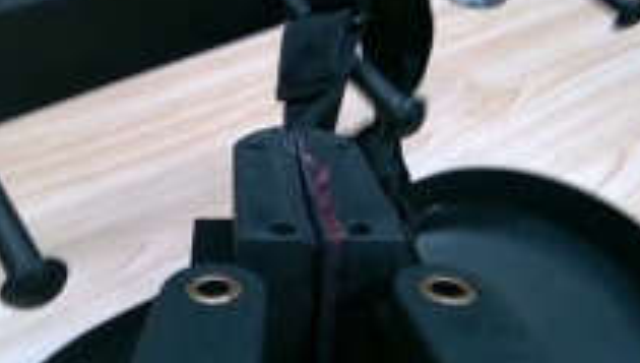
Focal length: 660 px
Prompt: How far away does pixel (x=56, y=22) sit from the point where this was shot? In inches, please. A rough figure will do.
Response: 4 in.

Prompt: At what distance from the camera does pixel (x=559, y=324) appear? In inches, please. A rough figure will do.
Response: 12 in.

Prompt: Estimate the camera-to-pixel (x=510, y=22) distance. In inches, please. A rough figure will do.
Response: 17 in.

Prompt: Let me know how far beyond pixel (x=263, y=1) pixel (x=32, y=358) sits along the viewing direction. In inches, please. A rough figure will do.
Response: 6 in.

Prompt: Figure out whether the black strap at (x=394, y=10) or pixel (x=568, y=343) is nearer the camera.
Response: The black strap at (x=394, y=10).

